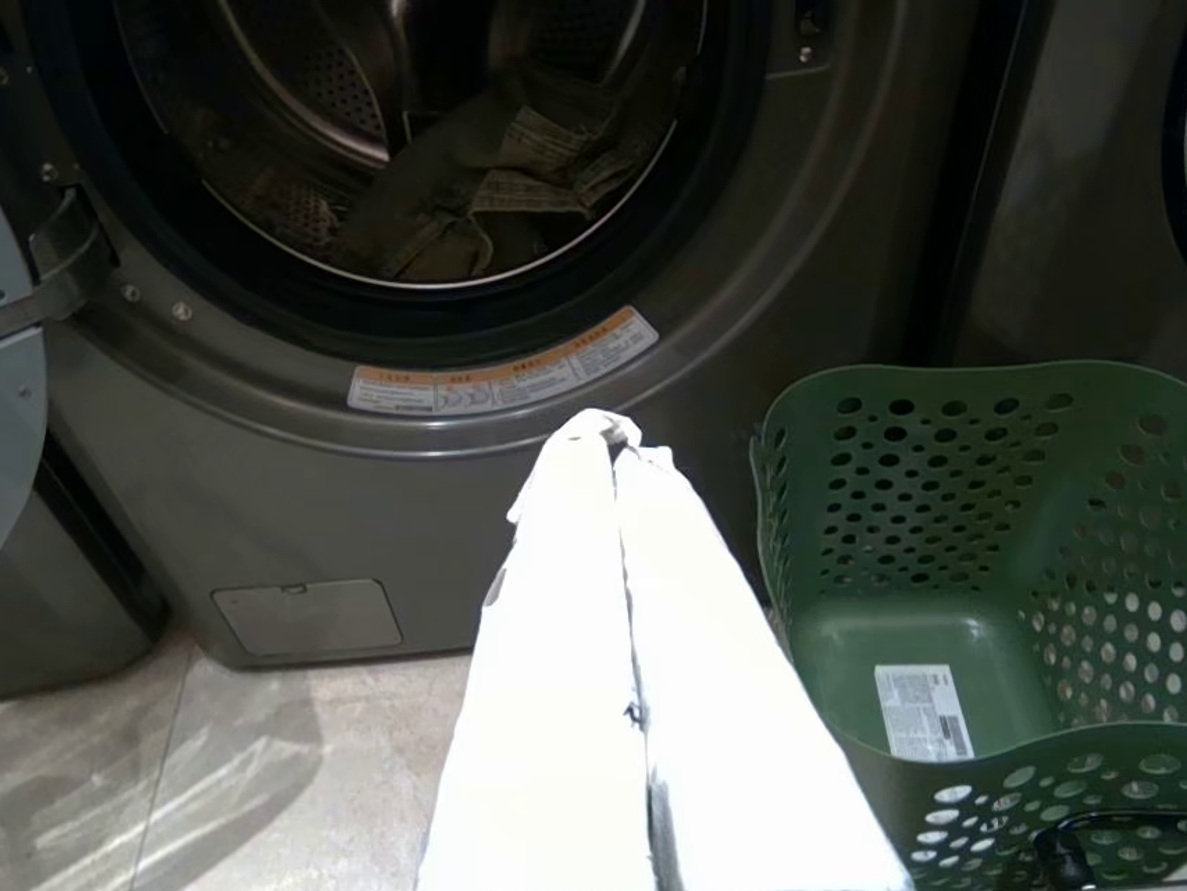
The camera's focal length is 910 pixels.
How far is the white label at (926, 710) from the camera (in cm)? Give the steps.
Actual size ~ 7.0 cm
Edges: (884, 720), (959, 704)
Size in the image = sqrt((959 - 884)**2 + (720 - 704)**2) = 77 px
Distance = focal length * actual size / size in the image = 910 * 7.0 / 77 = 82.7 cm
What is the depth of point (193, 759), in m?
0.88
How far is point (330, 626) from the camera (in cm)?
86.1
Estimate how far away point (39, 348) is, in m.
0.55
